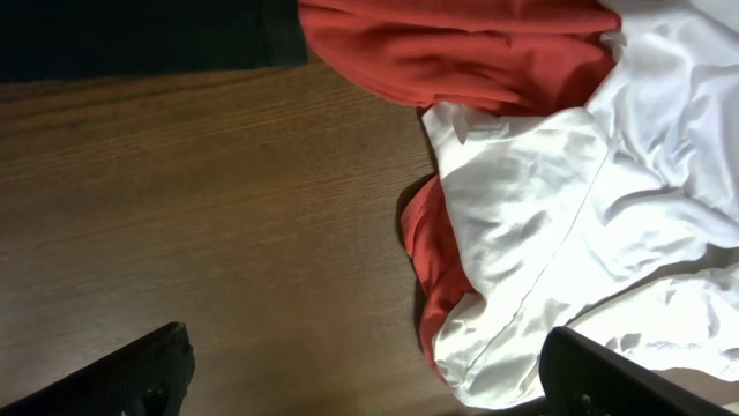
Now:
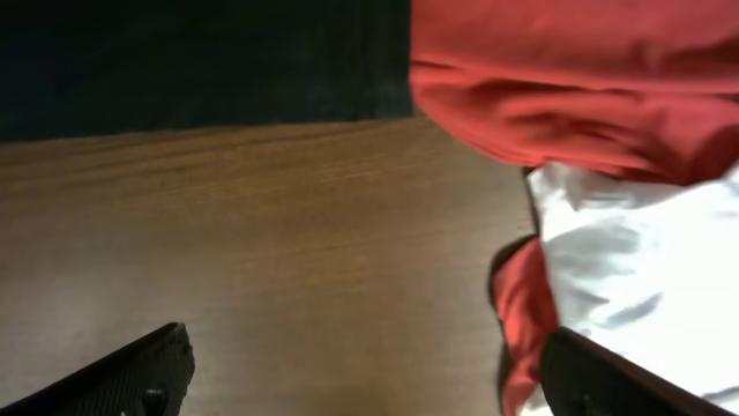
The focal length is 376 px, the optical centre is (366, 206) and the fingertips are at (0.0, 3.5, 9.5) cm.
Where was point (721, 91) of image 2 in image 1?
[574, 31]
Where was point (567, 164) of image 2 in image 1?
[454, 103]
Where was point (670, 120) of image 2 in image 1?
[537, 61]
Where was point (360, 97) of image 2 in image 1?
[254, 44]
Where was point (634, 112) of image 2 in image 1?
[507, 54]
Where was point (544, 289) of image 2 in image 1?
[445, 223]
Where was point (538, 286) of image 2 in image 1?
[440, 221]
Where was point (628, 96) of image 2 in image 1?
[500, 38]
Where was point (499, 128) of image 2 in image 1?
[390, 69]
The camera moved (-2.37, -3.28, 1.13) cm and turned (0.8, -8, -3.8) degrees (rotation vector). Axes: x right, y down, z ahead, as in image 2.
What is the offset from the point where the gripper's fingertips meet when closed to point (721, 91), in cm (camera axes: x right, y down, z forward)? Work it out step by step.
Same point in image 1: (574, 31)
Lens distortion: small
Without the rotation = (574, 31) rotated by (-0.8, 8, 3.8) degrees = (660, 38)
Disparity in x = 660 − 721 = -61 px
Pixels from centre = 660 − 366 = 294 px
Depth = (focal length × move right − pixels from centre × move ahead) ÷ disparity = (376 × (-2.37) − 294 × 1.13) ÷ (-61) = (-891.12 − 332.22) ÷ (-61) = -1223.34 ÷ (-61) = 20.1 cm
Right of the camera ≈ 19.2 cm
Down from the camera ≈ -6.2 cm
From the fingertips = (right, down, depth) − fingertips = (19.2, -6.2, 20.1) − (0.0, 3.5, 9.5) = (19.2, -9.7, 10.6) cm
Between the fingers? no
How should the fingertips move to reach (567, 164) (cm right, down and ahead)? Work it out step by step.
Same point in image 1: (454, 103)
Lens distortion: small
Without the rotation = (454, 103) rotated by (-0.8, 8, 3.8) degrees = (518, 112)
Disparity in y = 112 − 164 = -52 px
Pixels from centre = 112 − 206 = -94 px
Depth = (focal length × move down − pixels from centre × move ahead) ÷ disparity = (376 × (-3.28) − (-94) × 1.13) ÷ (-52) = (-1233.28 − (-106.22)) ÷ (-52) = -1127.06 ÷ (-52) = 21.7 cm
Right of the camera = (x − centre x) × depth ÷ focal length = (567 − 366) × 21.7 ÷ 376 = 11.6 cm
Down from the camera = (y − centre y) × depth ÷ focal length = (164 − 206) × 21.7 ÷ 376 = -2.4 cm
From the fingertips = (right, down, depth) − fingertips = (11.6, -2.4, 21.7) − (0.0, 3.5, 9.5) = (11.6, -5.9, 12.2) cm
Between the fingers? no
